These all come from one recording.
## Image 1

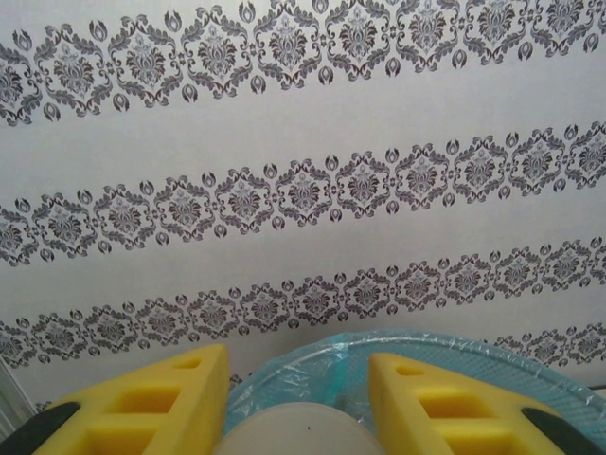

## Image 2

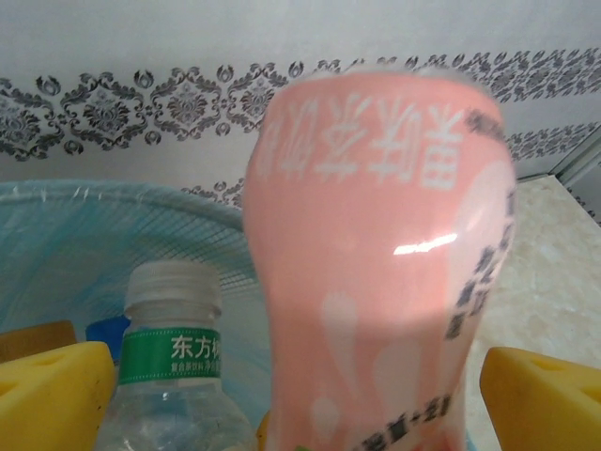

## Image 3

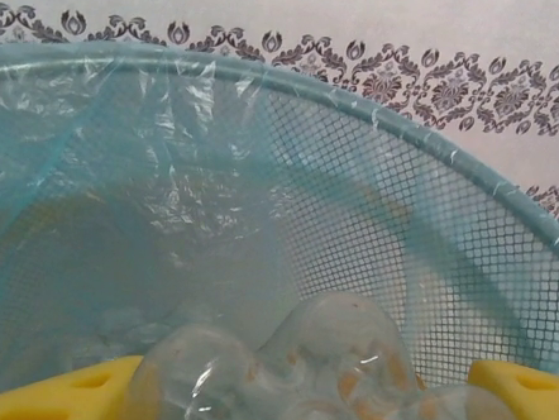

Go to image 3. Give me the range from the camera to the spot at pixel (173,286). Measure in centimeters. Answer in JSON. {"value_cm": 23}
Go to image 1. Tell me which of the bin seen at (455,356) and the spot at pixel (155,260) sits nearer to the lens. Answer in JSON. {"value": "bin seen at (455,356)"}
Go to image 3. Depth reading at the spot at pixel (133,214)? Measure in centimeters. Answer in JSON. {"value_cm": 21}
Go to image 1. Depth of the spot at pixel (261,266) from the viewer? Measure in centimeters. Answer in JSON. {"value_cm": 41}
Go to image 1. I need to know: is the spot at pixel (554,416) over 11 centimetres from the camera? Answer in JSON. {"value": false}
